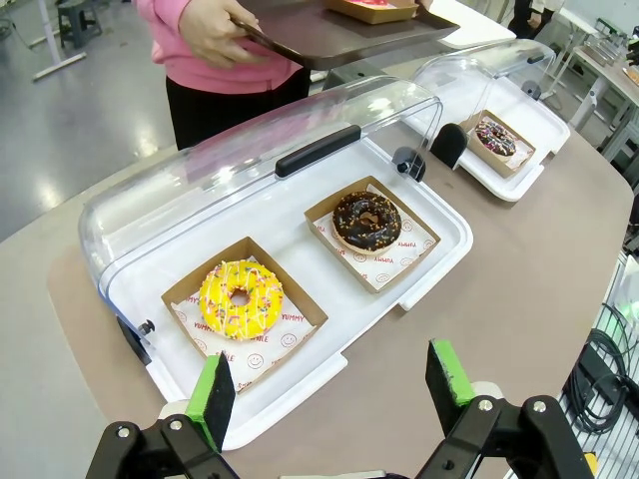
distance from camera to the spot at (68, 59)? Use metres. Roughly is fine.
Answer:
The camera is 2.19 meters from the spot at (68, 59).
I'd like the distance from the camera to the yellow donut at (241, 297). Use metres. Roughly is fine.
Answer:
It's roughly 0.41 meters from the lens.
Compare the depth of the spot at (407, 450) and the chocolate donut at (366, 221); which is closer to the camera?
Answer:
The spot at (407, 450) is closer.
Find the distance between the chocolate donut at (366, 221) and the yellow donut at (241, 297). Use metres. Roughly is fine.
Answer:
They're about 0.19 meters apart.
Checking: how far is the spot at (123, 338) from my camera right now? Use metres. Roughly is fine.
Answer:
Maybe 0.38 meters.
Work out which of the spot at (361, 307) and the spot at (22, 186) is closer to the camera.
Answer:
Closer: the spot at (361, 307)
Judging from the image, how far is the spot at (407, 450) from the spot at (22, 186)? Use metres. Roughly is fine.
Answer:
~2.22 meters
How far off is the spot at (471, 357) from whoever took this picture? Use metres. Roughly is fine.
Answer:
Looks like 0.43 meters.
